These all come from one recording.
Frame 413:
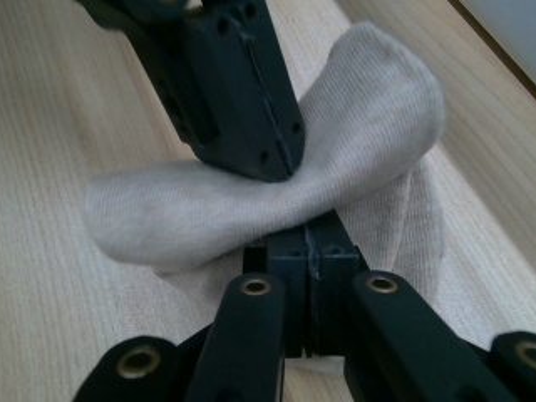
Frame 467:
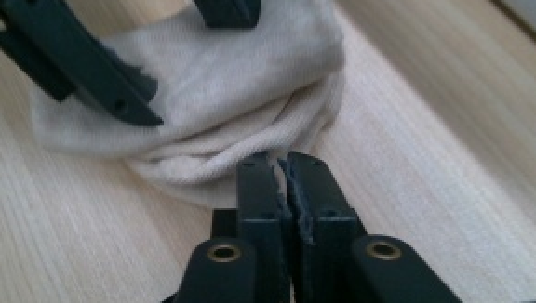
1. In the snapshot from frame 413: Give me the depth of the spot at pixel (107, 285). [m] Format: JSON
{"value_m": 0.115}
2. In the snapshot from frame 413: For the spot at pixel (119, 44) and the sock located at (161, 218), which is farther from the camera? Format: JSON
{"value": "spot at pixel (119, 44)"}
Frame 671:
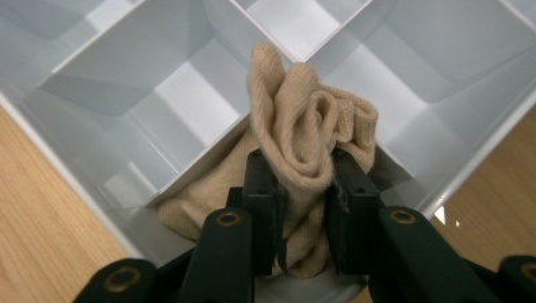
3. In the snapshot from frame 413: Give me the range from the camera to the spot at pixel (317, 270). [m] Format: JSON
{"value_m": 0.063}
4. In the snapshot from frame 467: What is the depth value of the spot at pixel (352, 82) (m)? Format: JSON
{"value_m": 0.138}
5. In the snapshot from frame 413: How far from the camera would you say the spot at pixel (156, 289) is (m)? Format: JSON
{"value_m": 0.114}
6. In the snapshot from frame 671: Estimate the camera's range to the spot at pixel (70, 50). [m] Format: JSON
{"value_m": 0.170}
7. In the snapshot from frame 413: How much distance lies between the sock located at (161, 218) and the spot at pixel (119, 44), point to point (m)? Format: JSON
{"value_m": 0.108}
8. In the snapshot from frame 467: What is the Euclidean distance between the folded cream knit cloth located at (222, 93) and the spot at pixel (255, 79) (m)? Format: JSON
{"value_m": 0.009}
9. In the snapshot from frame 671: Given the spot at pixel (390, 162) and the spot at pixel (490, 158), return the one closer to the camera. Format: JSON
{"value": "spot at pixel (390, 162)"}
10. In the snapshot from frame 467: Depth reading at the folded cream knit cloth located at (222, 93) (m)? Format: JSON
{"value_m": 0.094}
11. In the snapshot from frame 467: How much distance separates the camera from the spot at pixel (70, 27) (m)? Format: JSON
{"value_m": 0.078}
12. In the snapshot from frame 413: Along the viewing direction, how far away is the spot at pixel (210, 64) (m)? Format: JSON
{"value_m": 0.065}
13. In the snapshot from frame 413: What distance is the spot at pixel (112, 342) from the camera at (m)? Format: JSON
{"value_m": 0.109}
